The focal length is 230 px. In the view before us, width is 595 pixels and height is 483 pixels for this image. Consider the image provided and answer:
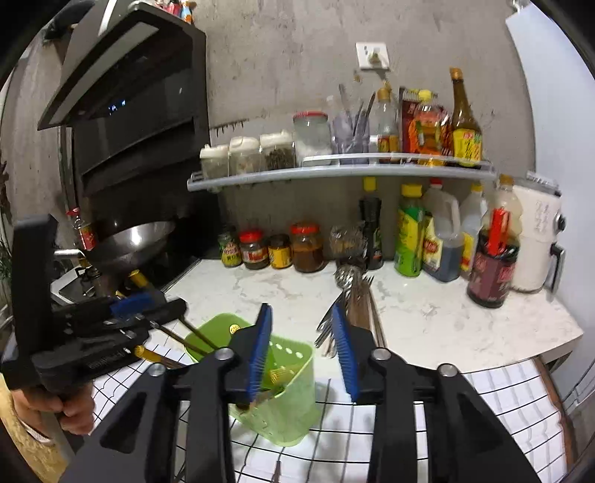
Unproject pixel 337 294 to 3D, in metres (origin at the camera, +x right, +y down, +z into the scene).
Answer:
(0.087, 0.095, 0.532)

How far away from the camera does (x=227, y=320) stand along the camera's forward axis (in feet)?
0.911

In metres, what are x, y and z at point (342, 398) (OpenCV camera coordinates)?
(0.061, 0.206, 0.277)

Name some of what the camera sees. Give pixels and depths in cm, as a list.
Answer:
- grey shelf (335, 171): 46.6 cm
- steel wok (130, 242): 70.4 cm

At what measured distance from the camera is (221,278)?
26.07 inches

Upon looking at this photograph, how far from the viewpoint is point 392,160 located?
0.454m

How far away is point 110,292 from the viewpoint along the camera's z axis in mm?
590

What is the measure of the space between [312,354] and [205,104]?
0.734 m

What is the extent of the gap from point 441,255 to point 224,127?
0.709 meters

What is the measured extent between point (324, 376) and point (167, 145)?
780mm

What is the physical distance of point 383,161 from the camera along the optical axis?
45.8 cm

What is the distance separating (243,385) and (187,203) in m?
0.766

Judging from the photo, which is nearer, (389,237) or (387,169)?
(387,169)

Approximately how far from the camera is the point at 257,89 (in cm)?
52.8

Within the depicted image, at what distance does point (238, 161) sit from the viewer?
1.768ft

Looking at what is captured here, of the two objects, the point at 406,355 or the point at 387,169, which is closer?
the point at 406,355

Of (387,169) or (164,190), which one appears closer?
(387,169)

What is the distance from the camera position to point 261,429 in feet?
0.700
